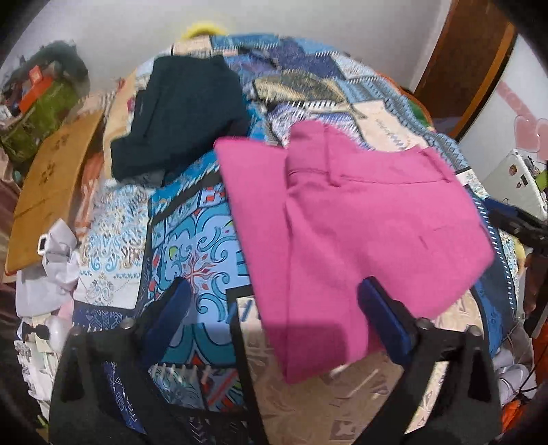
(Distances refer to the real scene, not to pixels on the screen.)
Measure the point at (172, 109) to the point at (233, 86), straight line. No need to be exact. about 120 mm
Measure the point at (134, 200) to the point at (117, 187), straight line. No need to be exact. about 54 mm
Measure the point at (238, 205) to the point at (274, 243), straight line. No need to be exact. about 36 mm
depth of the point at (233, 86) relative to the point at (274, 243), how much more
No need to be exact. about 203 mm
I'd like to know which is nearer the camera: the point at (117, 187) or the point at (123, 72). the point at (117, 187)
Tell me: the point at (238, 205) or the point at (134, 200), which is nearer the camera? the point at (238, 205)
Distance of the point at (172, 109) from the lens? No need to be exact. about 308 mm
